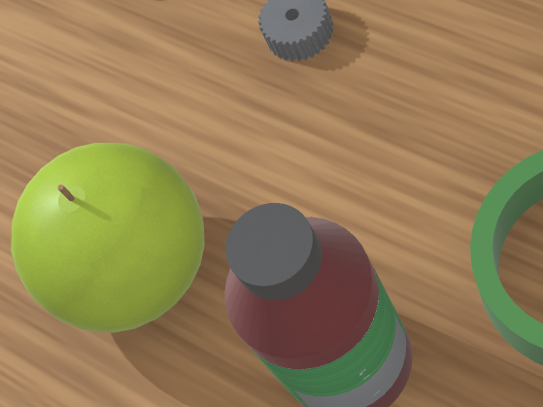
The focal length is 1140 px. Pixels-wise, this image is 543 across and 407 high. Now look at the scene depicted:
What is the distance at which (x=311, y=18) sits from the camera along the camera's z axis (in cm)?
54.6

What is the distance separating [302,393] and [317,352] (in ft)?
0.162

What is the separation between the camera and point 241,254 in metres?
0.378

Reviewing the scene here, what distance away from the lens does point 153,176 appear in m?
0.473

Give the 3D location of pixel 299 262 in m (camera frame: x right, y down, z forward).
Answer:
(0.009, 0.019, 0.371)

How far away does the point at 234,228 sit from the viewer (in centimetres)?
38.3

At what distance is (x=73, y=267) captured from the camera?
0.458m

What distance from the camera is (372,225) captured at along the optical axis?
50.5 cm

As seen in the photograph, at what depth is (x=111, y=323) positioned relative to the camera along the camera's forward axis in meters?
0.477

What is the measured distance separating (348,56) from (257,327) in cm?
19.6

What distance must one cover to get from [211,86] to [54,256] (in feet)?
0.465

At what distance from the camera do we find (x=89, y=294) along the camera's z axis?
462 mm

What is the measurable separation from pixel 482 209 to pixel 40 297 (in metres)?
0.186

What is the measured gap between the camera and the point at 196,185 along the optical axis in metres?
0.541

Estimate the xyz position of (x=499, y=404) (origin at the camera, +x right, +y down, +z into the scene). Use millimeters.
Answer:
(92, 81, 454)

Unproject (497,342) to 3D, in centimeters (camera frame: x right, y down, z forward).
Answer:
(9.3, 5.7, 46.6)
